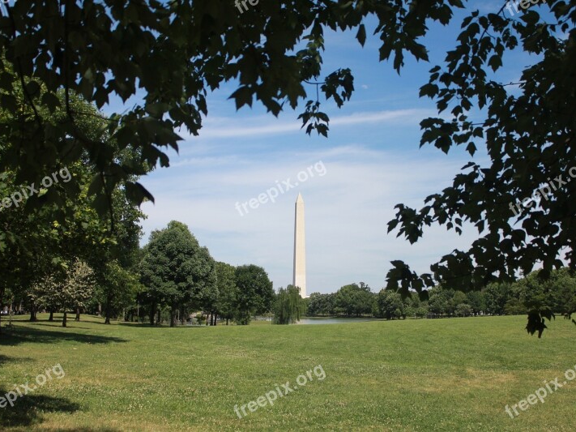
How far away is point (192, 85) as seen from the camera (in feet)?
17.7

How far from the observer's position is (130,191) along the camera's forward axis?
3.06 metres

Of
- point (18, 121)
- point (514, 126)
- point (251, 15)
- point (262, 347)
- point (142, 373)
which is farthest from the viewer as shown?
point (262, 347)

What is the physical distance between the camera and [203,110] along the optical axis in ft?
18.9

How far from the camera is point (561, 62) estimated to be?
4.54 metres

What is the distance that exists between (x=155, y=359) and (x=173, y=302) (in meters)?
33.8

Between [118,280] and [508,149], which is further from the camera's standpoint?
[118,280]

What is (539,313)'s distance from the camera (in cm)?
537

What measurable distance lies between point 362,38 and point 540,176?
2601 millimetres

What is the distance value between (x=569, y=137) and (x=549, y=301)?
8.37ft

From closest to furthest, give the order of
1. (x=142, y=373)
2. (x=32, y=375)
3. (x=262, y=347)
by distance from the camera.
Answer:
(x=32, y=375) < (x=142, y=373) < (x=262, y=347)

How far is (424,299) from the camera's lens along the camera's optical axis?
16.5 ft

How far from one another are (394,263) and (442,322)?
37.0 metres

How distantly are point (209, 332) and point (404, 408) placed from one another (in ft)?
91.4

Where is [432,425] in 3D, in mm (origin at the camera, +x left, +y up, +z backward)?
(-3364, -4892, -10940)

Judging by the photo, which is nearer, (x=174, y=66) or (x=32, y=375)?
(x=174, y=66)

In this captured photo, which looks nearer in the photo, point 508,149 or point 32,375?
point 508,149

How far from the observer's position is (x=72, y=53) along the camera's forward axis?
166 inches

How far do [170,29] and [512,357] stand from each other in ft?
79.3

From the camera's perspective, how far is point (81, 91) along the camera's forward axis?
3.59m

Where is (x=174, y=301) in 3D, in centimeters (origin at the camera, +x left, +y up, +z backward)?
(1264, -949, -5303)

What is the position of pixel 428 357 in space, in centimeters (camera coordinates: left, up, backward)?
(-706, -710, -2350)

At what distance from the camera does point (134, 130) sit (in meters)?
2.97
